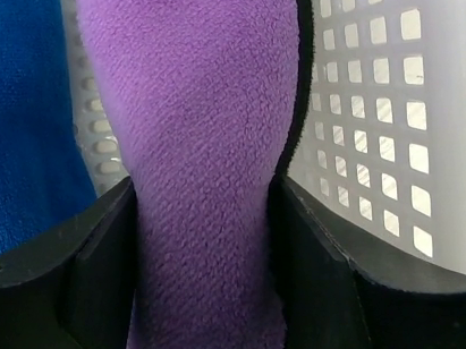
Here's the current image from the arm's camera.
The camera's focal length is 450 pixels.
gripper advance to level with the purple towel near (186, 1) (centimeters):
1
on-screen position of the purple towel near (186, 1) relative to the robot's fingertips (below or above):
above
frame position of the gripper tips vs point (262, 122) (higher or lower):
lower
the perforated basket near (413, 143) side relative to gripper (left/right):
right
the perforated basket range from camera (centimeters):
11
